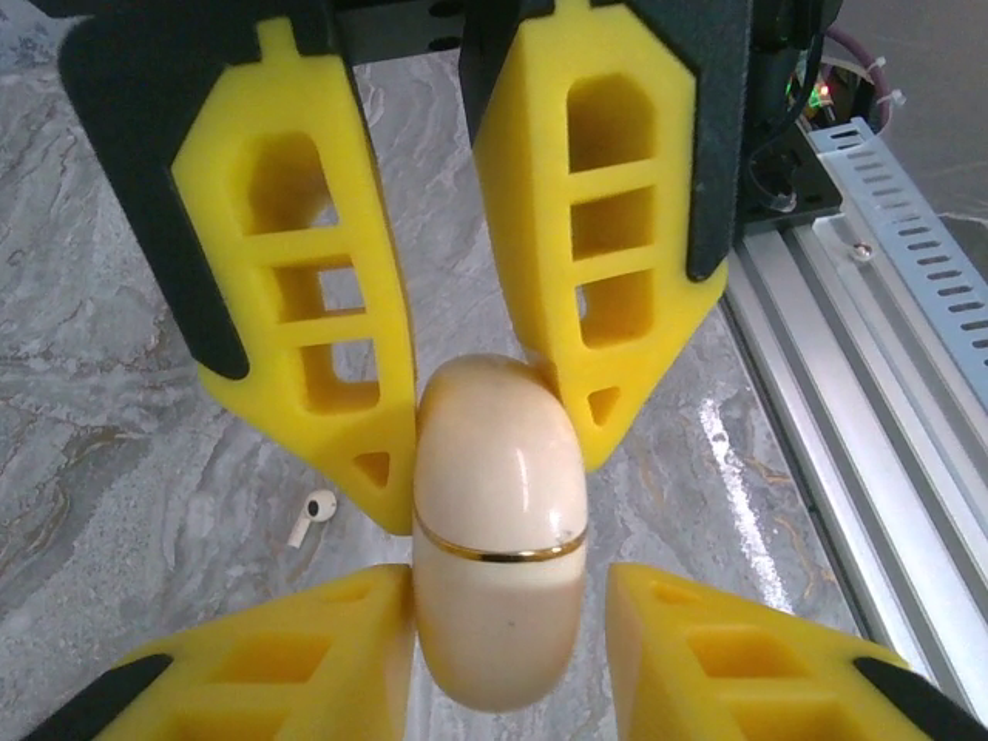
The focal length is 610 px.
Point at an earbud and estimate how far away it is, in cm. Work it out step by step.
Position in the image: (320, 502)
Endpoints: (288, 538), (332, 494)
Span in the image = √((332 − 288)² + (538 − 494)²) = 62 px
Physical span ≈ 3.0 cm
Depth = focal length × physical span ÷ span in the image = 610 × 3.0 ÷ 62 = 29.5 cm
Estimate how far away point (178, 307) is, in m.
0.07
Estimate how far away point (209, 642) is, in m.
0.06
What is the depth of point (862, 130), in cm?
39.0
